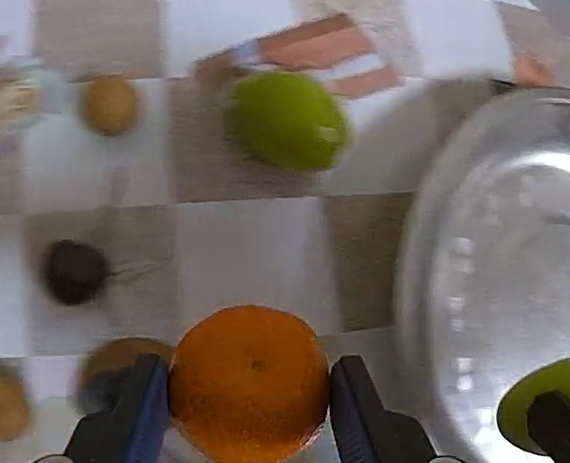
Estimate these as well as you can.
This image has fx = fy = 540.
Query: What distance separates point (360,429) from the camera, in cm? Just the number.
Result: 9.2
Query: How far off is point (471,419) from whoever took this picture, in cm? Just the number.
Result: 23.4
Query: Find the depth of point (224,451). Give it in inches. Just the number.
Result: 4.5
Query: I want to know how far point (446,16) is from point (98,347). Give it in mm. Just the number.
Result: 255
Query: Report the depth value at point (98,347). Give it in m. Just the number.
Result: 0.208
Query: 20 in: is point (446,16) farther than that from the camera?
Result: Nope.
